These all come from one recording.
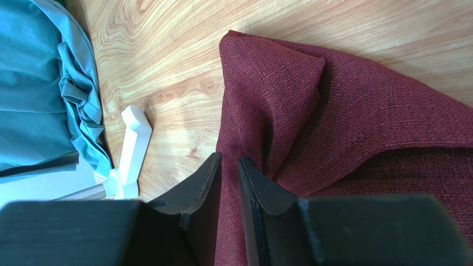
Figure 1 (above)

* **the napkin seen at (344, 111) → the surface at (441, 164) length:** 40 millimeters
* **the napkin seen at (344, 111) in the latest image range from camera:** 107 millimeters
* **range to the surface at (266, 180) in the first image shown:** 98 millimeters
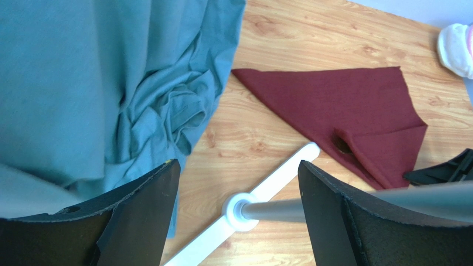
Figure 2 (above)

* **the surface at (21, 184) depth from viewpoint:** 163 millimeters
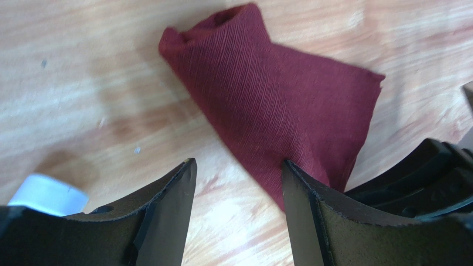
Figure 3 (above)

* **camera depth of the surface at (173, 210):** 99 millimeters
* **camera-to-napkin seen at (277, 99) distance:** 133 millimeters
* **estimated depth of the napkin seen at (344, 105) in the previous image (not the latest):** 534 millimeters
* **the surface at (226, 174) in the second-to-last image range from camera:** 404 millimeters
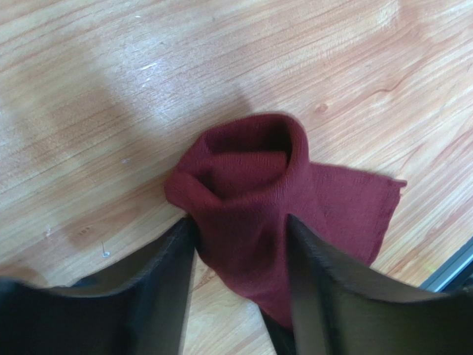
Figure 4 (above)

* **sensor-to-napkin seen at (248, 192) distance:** 138 millimeters
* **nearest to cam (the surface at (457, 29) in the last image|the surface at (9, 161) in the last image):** The surface at (9, 161) in the last image
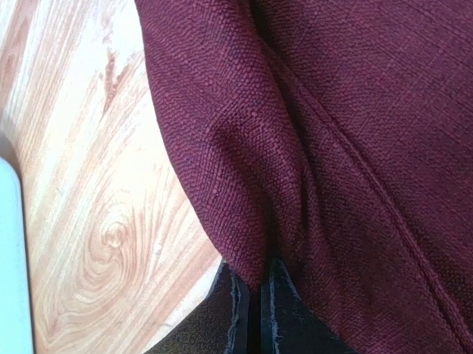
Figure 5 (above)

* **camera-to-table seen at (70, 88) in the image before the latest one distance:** 114 millimeters
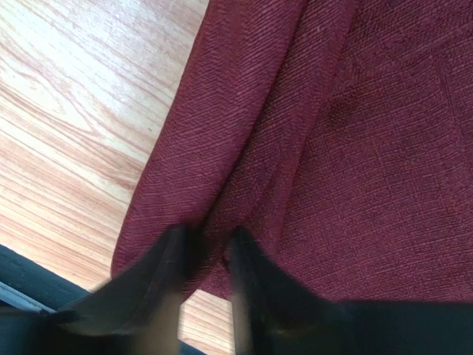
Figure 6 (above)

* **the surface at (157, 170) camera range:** 143 millimeters
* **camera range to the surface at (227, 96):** 132 millimeters
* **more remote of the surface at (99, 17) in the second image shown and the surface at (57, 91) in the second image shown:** The surface at (99, 17) in the second image shown
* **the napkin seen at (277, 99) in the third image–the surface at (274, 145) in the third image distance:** 27 millimeters
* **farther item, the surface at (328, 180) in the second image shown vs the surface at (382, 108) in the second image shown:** The surface at (382, 108) in the second image shown
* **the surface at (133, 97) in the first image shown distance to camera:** 318 millimeters
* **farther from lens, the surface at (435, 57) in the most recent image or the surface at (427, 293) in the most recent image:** The surface at (427, 293) in the most recent image
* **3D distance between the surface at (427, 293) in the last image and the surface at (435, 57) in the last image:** 94 millimeters
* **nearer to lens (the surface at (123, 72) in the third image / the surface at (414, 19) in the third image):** The surface at (123, 72) in the third image
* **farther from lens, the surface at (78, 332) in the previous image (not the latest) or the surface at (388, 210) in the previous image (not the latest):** The surface at (78, 332) in the previous image (not the latest)
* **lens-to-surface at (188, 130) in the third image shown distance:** 162 millimeters
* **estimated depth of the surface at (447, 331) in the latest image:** 34 millimeters
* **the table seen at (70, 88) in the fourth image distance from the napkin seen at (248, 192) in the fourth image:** 78 millimeters
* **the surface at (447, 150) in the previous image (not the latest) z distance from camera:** 125 millimeters
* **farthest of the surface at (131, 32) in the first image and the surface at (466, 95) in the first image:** The surface at (131, 32) in the first image
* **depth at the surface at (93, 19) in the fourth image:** 110 millimeters
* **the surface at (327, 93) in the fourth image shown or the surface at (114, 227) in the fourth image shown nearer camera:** The surface at (114, 227) in the fourth image shown
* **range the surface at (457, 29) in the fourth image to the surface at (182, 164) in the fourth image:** 212 millimeters
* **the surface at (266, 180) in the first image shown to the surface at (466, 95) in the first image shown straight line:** 77 millimeters
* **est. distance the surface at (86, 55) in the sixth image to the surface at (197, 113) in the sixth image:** 53 millimeters
